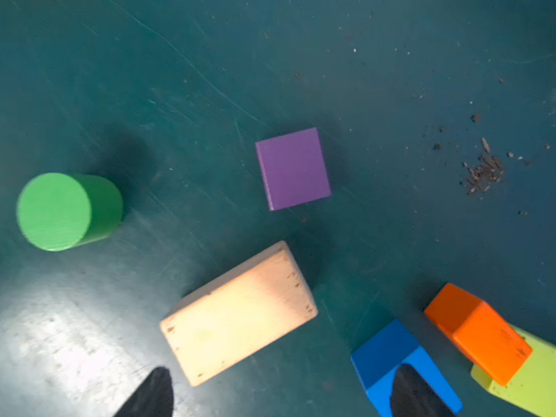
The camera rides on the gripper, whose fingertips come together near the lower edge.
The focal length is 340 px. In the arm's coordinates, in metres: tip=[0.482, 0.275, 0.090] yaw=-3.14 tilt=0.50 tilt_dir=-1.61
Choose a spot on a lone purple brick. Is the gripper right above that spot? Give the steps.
Lone purple brick: pixel (293, 169)
Going straight down, the gripper lands at: (272, 340)
Gap right in the image: about 0.008 m
Gap up in the image: about 0.066 m
Image right, in the arm's axes = (cos(yaw), sin(yaw)) = (cos(-3.14), sin(-3.14)) = (-1.000, -0.002)
Image up, in the arm's axes = (-sin(yaw), cos(yaw)) = (0.002, -1.000)
Move = gap right * image right + gap up * image up = 0.008 * (-1.000, -0.002) + 0.066 * (0.002, -1.000) = (-0.008, -0.066) m
Goal = tip + move = (0.482, 0.275) + (-0.008, -0.066) = (0.474, 0.209) m
Length of the move = sqrt((-0.008)^2 + (-0.066)^2) = 0.066 m
Lined up (within 0.02 m)? 0.066 >= 0.02, so no
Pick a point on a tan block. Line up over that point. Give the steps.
Tan block: pixel (238, 311)
Going straight down, the gripper lands at: (272, 340)
Gap right in the image: about -0.015 m
Gap up in the image: about 0.010 m
Image right, in the arm's axes = (cos(yaw), sin(yaw)) = (cos(-3.14), sin(-3.14)) = (-1.000, -0.002)
Image up, in the arm's axes = (-sin(yaw), cos(yaw)) = (0.002, -1.000)
Move = gap right * image right + gap up * image up = -0.015 * (-1.000, -0.002) + 0.010 * (0.002, -1.000) = (0.015, -0.010) m
Goal = tip + move = (0.482, 0.275) + (0.015, -0.010) = (0.497, 0.265) m
Length of the move = sqrt(0.015^2 + (-0.010)^2) = 0.018 m
Lined up before the move (within 0.02 m)? 0.018 < 0.02, so yes
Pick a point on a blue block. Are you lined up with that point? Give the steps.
Blue block: pixel (387, 356)
Going straight down, the gripper lands at: (272, 340)
Gap right in the image: about 0.051 m
Gap up in the image: about -0.011 m
Image right, in the arm's axes = (cos(yaw), sin(yaw)) = (cos(-3.14), sin(-3.14)) = (-1.000, -0.002)
Image up, in the arm's axes = (-sin(yaw), cos(yaw)) = (0.002, -1.000)
Move = gap right * image right + gap up * image up = 0.051 * (-1.000, -0.002) + (-0.011) * (0.002, -1.000) = (-0.051, 0.011) m
Goal = tip + move = (0.482, 0.275) + (-0.051, 0.011) = (0.431, 0.286) m
Length of the move = sqrt((-0.051)^2 + 0.011^2) = 0.052 m
Lined up (within 0.02 m)? 0.052 >= 0.02, so no
